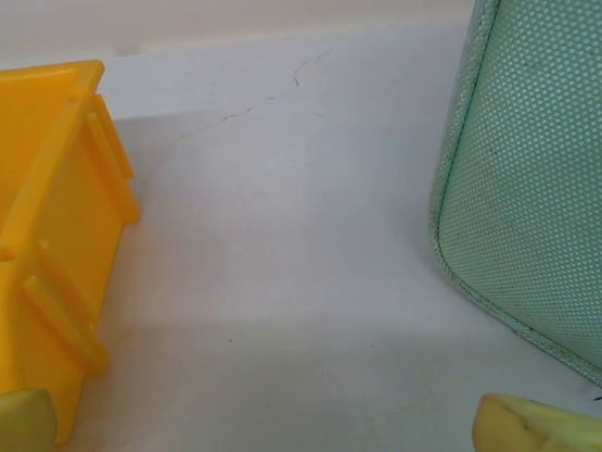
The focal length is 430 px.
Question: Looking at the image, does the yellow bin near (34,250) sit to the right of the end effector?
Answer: nope

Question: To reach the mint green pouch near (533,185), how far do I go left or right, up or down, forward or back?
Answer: right by 83 millimeters; up by 34 millimeters; forward by 60 millimeters

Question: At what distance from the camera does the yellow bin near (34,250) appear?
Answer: approx. 134 millimeters

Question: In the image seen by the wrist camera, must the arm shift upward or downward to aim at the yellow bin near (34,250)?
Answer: up

